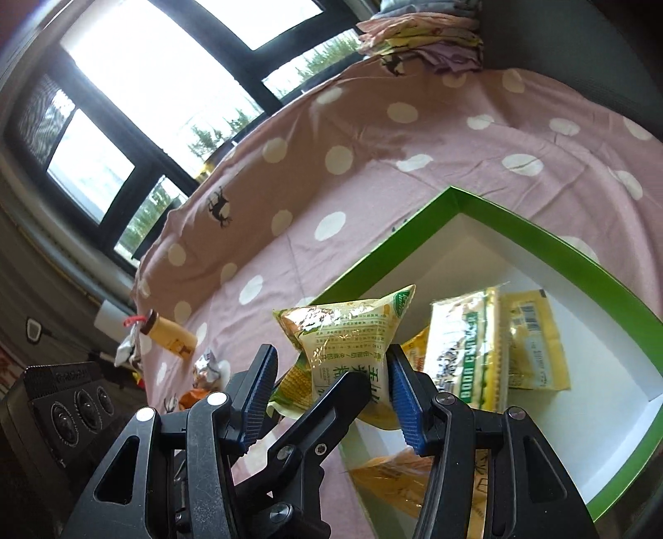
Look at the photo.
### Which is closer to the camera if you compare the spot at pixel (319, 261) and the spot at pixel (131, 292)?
spot at pixel (319, 261)

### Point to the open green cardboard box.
(518, 232)

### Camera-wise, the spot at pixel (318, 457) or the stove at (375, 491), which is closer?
Not in the image

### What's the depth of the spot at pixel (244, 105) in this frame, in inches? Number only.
39.3

